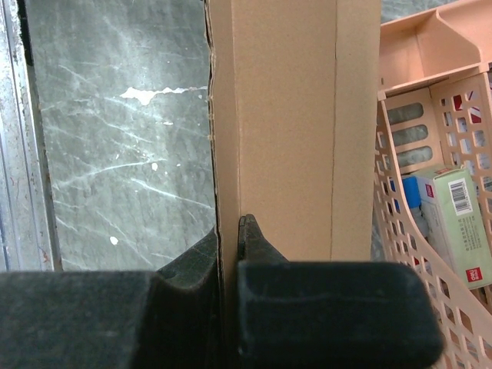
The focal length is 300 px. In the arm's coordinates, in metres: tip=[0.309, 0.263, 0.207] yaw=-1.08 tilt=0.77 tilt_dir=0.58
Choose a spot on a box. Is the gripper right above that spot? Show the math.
Box: at (293, 90)
Spot straight below the gripper: (253, 200)
Gap right in the picture ≈ 0.025 m
Gap up in the picture ≈ 0.070 m
Picture right, in the arm's axes = (cos(yaw), sin(yaw)) = (cos(-1.08), sin(-1.08)) = (0.471, -0.882)
Picture up, in the arm's axes = (-sin(yaw), cos(yaw)) = (0.882, 0.471)
Move = gap right · picture right + gap up · picture up = 0.025 · (0.471, -0.882) + 0.070 · (0.882, 0.471) = (0.074, 0.011) m
Target = tip + move = (0.309, 0.263) + (0.074, 0.011) = (0.383, 0.274) m
Length of the move = √(0.074² + 0.011²) = 0.075 m
Lined up (within 0.02 m)? 0.075 ≥ 0.02, so no
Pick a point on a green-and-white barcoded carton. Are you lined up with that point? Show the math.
Green-and-white barcoded carton: at (447, 187)
Spot straight below the gripper: (253, 200)
Gap right in the picture ≈ 0.169 m
Gap up in the picture ≈ -0.002 m
Picture right, in the arm's axes = (cos(yaw), sin(yaw)) = (cos(-1.08), sin(-1.08)) = (0.471, -0.882)
Picture up, in the arm's axes = (-sin(yaw), cos(yaw)) = (0.882, 0.471)
Move = gap right · picture right + gap up · picture up = 0.169 · (0.471, -0.882) + (-0.002) · (0.882, 0.471) = (0.078, -0.150) m
Target = tip + move = (0.309, 0.263) + (0.078, -0.150) = (0.387, 0.113) m
Length of the move = √(0.078² + (-0.150)²) = 0.169 m
Lined up (within 0.02 m)? 0.169 ≥ 0.02, so no
